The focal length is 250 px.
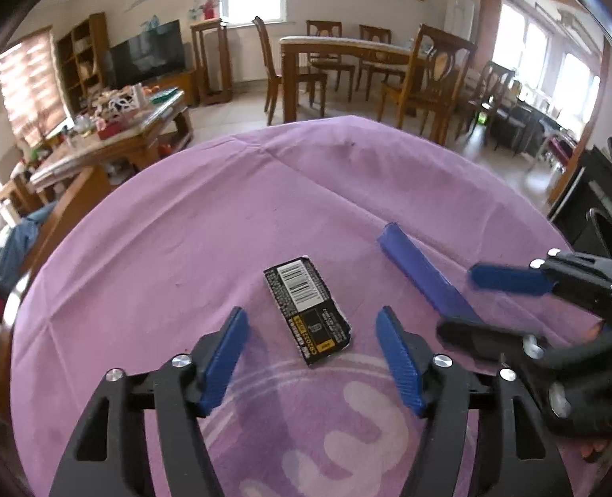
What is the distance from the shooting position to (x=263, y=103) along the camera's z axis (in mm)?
2287

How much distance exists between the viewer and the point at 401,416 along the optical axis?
9.6cm

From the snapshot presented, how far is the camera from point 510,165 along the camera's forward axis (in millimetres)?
1787

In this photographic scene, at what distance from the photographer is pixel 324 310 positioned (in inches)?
4.99

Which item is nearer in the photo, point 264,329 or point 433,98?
point 264,329

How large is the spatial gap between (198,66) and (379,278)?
126.97 inches

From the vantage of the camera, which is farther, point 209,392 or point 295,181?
point 295,181

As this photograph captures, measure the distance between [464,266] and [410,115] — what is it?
8.689ft

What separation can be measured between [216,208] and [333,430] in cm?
17.4

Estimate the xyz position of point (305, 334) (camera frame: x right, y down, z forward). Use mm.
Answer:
(0, 44, 120)

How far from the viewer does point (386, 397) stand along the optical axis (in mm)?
104

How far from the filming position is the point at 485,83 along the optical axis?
5.385 feet

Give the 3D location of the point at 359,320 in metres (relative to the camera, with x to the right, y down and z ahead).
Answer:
(0.030, 0.040, 0.132)

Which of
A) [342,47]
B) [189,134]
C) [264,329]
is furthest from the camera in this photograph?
[189,134]

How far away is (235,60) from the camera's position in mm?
2354

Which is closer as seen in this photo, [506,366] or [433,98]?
[506,366]

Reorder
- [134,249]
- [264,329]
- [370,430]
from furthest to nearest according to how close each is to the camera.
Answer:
[134,249]
[264,329]
[370,430]

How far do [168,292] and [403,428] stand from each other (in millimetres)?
161

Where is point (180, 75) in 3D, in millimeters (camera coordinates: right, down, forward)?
(-1471, -2035, 2057)

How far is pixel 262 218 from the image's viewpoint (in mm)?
180

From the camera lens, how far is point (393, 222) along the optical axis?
0.587 feet

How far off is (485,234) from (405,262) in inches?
3.88

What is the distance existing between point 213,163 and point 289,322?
7.07 inches
